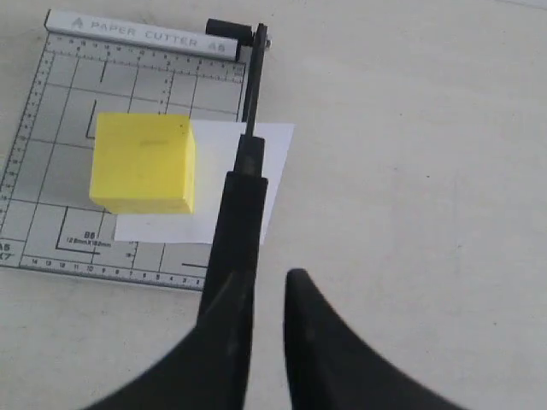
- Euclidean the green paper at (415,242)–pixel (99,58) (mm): no green paper in view
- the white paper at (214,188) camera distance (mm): 338
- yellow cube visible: true
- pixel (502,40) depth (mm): 449
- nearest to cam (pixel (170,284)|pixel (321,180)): pixel (170,284)
